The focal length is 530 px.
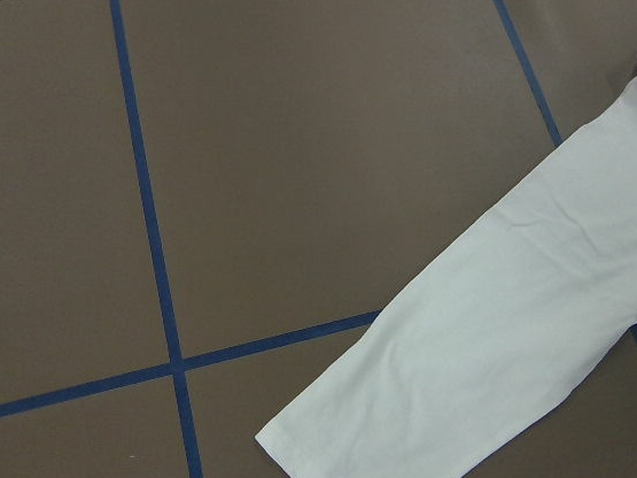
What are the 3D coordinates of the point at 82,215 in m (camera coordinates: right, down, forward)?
(-0.210, -0.021, 0.480)

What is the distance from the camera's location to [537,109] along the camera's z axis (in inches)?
21.31

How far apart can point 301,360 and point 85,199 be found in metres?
0.241

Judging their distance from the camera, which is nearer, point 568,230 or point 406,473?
point 406,473

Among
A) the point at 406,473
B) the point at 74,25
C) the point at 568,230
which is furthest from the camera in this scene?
the point at 74,25

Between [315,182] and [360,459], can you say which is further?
[315,182]

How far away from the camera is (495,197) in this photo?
1.668 ft

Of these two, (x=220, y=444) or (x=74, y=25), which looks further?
(x=74, y=25)

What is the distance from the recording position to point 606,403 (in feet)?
1.482

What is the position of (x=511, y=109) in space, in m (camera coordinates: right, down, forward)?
(0.196, -0.131, 0.539)

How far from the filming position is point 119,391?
435 mm

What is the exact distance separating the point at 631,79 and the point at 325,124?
32.9 centimetres

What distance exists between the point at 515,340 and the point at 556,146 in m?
0.204

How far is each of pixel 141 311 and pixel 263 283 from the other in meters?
0.105

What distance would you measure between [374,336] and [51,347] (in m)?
0.269

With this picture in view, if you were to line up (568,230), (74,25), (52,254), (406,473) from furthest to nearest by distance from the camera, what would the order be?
(74,25) > (568,230) > (52,254) > (406,473)

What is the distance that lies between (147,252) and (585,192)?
0.415 metres

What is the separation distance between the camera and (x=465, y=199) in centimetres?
50.6

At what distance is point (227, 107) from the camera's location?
1.712 ft

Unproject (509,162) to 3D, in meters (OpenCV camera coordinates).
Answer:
(0.187, -0.075, 0.521)

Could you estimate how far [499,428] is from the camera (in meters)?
0.439

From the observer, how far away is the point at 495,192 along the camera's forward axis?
1.673ft

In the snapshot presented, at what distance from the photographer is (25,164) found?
492mm
